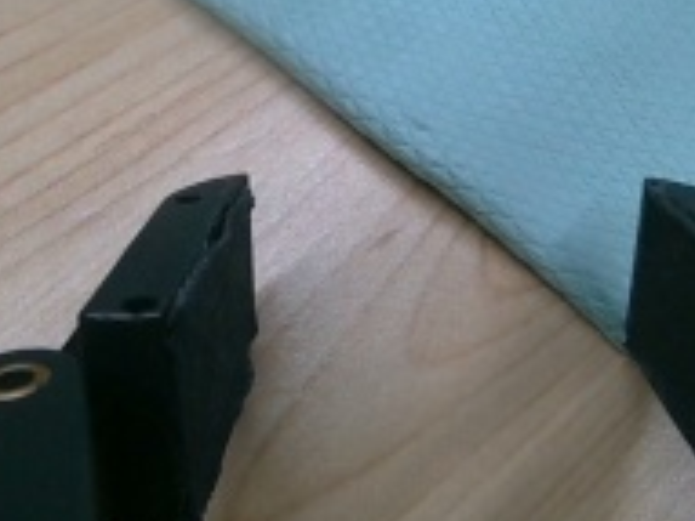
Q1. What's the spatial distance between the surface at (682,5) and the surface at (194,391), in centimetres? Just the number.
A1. 11.2

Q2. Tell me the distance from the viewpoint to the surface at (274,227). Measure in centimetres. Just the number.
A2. 11.6

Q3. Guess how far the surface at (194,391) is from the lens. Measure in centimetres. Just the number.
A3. 7.4

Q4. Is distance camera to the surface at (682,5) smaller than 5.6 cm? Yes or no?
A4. No.

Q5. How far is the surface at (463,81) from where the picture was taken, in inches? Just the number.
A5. 5.0

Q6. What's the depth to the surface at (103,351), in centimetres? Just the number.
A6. 6.8

